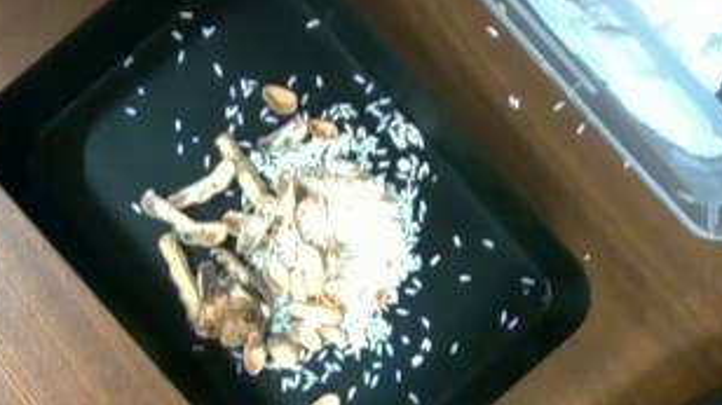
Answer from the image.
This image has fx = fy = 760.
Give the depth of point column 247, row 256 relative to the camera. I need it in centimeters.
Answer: 41 centimeters
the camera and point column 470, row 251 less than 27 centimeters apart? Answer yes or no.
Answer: No
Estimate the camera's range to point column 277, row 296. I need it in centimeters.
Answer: 40 centimeters
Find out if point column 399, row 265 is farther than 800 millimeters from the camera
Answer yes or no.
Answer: No
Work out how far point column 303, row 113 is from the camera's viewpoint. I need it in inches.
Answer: 16 inches
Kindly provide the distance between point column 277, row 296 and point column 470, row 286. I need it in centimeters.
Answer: 10 centimeters
